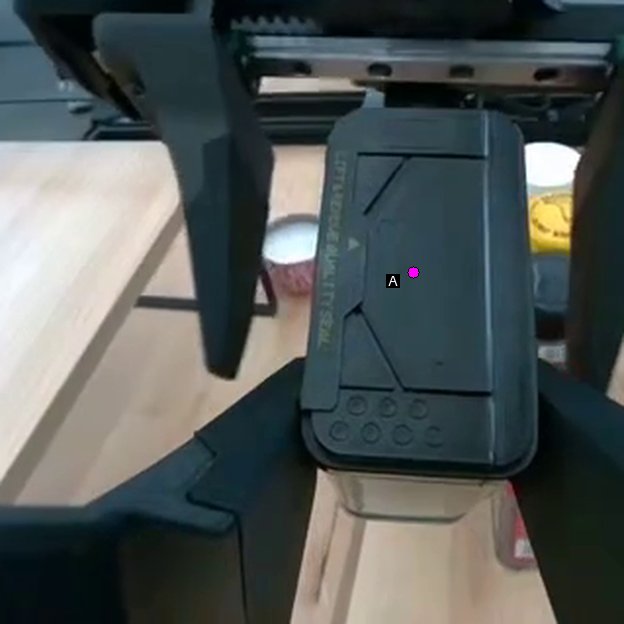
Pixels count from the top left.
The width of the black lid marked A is 3cm.
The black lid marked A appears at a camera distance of 9cm.
